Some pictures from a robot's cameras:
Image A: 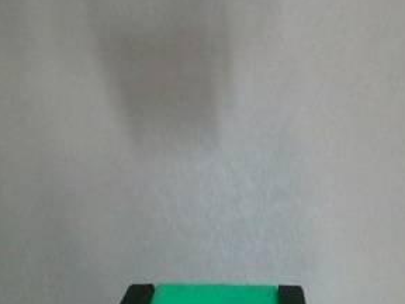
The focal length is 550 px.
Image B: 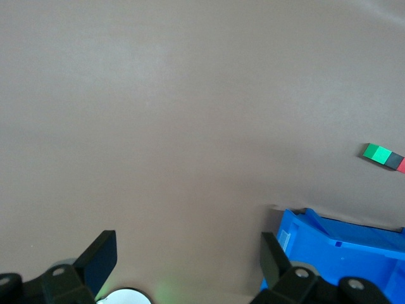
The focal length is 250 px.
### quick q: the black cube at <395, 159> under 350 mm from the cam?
no

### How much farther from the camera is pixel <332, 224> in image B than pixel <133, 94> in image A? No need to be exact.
357 mm

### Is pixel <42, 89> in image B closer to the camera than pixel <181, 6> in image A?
no

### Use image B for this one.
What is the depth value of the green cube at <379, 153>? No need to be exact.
564 mm

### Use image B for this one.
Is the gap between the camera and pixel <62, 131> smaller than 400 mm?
no

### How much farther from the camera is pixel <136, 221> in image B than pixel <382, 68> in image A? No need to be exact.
407 mm

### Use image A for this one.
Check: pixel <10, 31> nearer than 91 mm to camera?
no

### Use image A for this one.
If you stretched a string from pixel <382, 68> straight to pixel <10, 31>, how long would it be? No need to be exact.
146 mm

